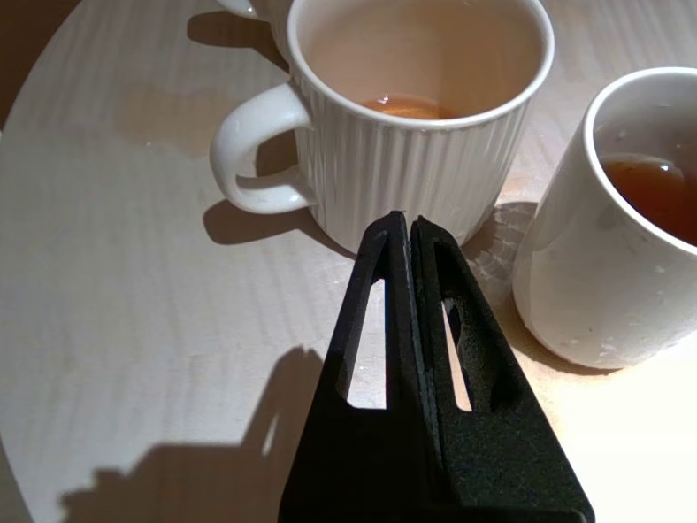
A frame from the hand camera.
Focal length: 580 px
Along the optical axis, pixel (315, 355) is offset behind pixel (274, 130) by four centimetres.
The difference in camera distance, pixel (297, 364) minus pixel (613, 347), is three centimetres.
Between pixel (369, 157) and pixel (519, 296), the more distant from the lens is pixel (519, 296).
